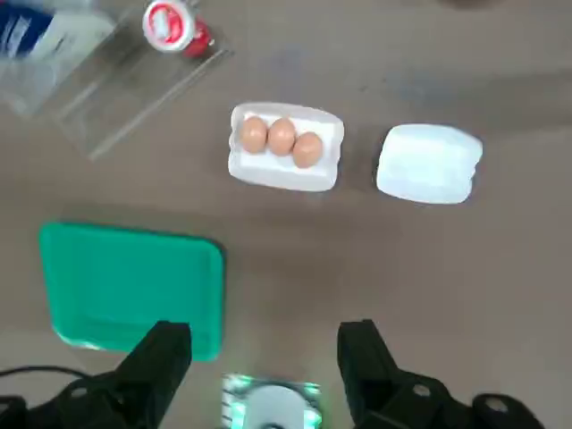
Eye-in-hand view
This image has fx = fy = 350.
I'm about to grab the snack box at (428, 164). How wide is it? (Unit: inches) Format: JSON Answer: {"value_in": 6.2}
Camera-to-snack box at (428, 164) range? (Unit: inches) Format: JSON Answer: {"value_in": 21.6}
